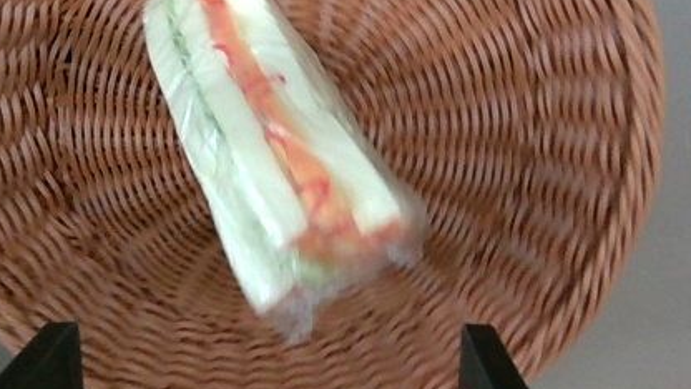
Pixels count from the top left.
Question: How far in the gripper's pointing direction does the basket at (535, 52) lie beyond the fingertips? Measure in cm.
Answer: approximately 12.8 cm

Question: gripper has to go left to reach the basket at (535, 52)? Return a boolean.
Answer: false

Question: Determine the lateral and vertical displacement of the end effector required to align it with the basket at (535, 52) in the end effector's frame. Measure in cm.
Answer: right 10.5 cm, up 6.4 cm

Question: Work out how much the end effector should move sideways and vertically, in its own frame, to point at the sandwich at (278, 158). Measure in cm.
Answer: left 0.1 cm, up 3.9 cm

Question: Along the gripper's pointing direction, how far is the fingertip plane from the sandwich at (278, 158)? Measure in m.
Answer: approximately 0.030 m

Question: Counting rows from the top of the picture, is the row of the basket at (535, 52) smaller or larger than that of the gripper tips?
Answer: smaller

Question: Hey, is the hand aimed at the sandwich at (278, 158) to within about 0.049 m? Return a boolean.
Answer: true

